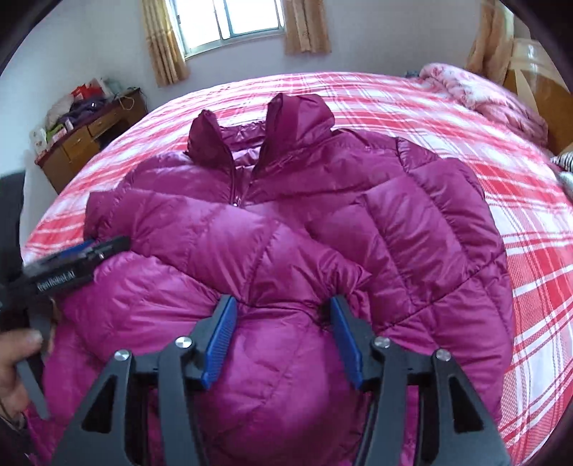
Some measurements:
Tell me which of the spot at (225, 368) and the spot at (135, 193) is more distant from the lens.
(A) the spot at (225, 368)
(B) the spot at (135, 193)

B

how about the spot at (375, 70), is it farther than 60 centimeters from the camera
(A) No
(B) Yes

B

Out of the spot at (288, 194) and the spot at (320, 58), which is closer in?
(A) the spot at (320, 58)
(B) the spot at (288, 194)

B

Checking: how far is the spot at (166, 245) from my camera right now?
(A) 21.6 centimeters
(B) 5.7 centimeters
(C) 8.9 centimeters
(D) 13.9 centimeters

D

